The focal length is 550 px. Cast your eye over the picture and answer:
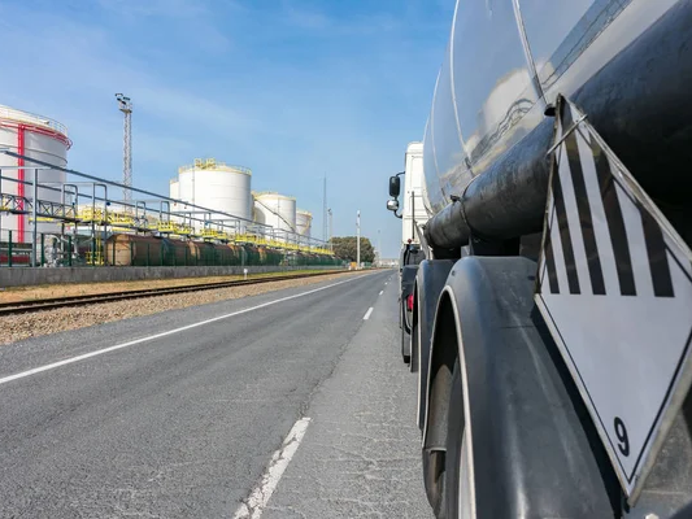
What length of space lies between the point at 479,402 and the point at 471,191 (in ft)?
5.45

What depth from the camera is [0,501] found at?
11.4 feet

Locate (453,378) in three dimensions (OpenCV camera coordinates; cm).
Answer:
(43, 47, 216)

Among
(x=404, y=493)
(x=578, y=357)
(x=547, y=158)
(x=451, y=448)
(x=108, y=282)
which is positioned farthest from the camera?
(x=108, y=282)

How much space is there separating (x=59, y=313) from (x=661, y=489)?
16.1 metres

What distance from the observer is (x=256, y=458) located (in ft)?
14.0

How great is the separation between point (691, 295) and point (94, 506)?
3586 millimetres

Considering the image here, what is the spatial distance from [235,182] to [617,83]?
2989 inches

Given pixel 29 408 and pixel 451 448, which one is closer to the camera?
pixel 451 448

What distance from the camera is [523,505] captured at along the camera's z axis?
1.31 meters

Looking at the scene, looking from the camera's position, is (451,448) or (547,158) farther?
(451,448)

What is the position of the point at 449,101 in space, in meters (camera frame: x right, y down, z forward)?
(0.81, -1.23, 4.28)

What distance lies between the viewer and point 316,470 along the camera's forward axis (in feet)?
13.3

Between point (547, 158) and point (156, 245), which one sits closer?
point (547, 158)

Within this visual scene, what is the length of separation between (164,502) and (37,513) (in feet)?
2.37

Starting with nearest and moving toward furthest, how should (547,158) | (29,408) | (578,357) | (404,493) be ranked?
(578,357) → (547,158) → (404,493) → (29,408)

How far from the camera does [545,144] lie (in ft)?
5.68

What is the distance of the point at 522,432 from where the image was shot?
4.64 feet

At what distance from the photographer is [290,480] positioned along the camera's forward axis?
3859 millimetres

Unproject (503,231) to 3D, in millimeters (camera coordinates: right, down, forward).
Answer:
(748, -133, 2606)

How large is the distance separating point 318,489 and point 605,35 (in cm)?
321

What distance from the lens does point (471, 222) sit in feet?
9.98

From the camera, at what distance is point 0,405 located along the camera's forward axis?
564cm
